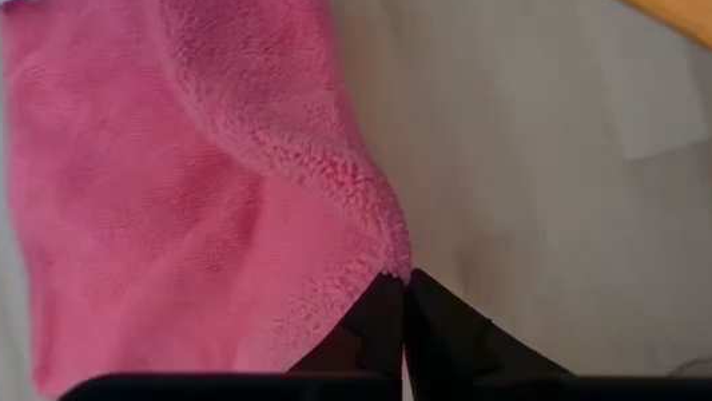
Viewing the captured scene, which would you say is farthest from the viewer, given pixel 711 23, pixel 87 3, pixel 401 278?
pixel 87 3

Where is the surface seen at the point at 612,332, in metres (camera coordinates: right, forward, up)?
(0.127, 0.206, -0.065)

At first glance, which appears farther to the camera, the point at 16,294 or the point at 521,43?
the point at 16,294

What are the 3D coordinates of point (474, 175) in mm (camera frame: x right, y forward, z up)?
(61, 218, 12)

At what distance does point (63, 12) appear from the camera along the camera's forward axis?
24.4 centimetres

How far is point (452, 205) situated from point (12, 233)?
0.819 ft

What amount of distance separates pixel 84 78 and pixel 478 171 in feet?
0.705

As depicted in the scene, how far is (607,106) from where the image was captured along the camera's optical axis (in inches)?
8.32

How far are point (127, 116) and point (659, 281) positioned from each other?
0.282m

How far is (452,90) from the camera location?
8.74 inches

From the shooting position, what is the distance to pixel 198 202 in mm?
218

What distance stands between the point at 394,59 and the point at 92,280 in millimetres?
196

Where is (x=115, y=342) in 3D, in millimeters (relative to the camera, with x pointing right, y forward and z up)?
(-122, 219, -72)

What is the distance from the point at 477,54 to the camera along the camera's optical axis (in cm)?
22.1

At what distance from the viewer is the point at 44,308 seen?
23.5 centimetres

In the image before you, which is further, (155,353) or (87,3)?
(87,3)

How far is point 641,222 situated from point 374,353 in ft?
0.655

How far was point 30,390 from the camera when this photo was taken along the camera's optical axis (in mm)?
247

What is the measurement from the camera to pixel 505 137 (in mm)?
217

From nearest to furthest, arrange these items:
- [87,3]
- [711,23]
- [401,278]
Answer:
1. [401,278]
2. [711,23]
3. [87,3]

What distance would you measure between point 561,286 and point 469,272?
0.151 feet

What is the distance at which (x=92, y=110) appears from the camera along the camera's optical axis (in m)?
0.235

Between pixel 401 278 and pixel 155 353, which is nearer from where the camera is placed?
pixel 401 278
